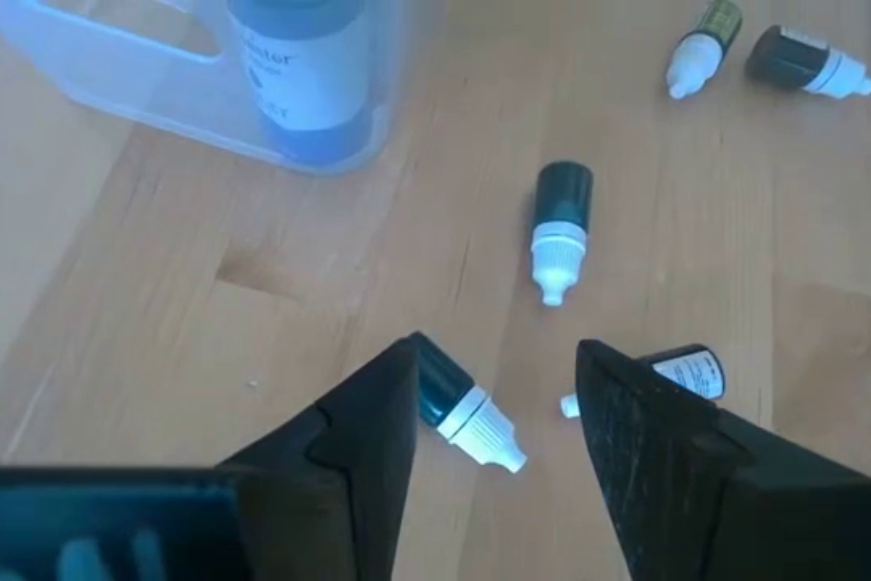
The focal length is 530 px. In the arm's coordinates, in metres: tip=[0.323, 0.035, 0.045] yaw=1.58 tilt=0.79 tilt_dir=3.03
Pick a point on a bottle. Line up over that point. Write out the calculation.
Bottle: at (792, 62)
Where the gripper would land: (466, 415)
Offset right in the image ≈ 0.134 m
Offset up in the image ≈ 0.145 m
Image right, in the arm's axes = (cos(yaw), sin(yaw)) = (cos(1.58), sin(1.58)) = (-0.009, 1.000)
Image up, in the arm's axes = (-sin(yaw), cos(yaw)) = (-1.000, -0.009)
Move = offset right · image right + offset up · image up = 0.134 · (-0.009, 1.000) + 0.145 · (-1.000, -0.009) = (-0.146, 0.133) m
Goal = tip + move = (0.323, 0.035) + (-0.146, 0.133) = (0.177, 0.168) m
Length of the move = √((-0.146)² + 0.133²) = 0.197 m
Lined up before the move (within 0.02 m)? 0.197 ≥ 0.02, so no
